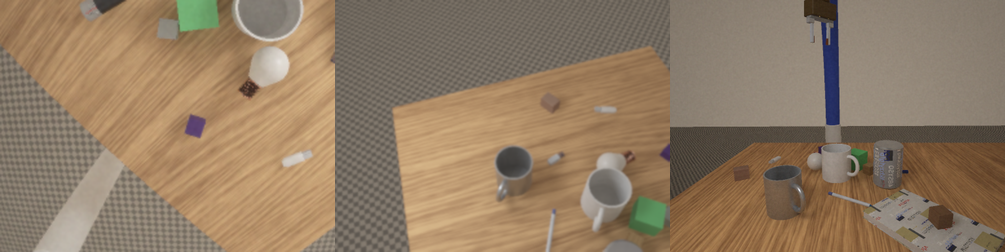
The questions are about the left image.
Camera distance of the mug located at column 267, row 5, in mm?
It's 445 millimeters away.
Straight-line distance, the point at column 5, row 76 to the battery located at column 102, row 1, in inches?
Close to 48.6 inches.
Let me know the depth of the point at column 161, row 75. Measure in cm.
I'd say 50.2 centimeters.
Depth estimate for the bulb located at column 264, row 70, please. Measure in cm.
The depth is 42.9 centimeters.
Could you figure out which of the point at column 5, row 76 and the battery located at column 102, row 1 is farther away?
Probably the point at column 5, row 76.
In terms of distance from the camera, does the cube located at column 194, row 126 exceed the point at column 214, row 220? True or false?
False
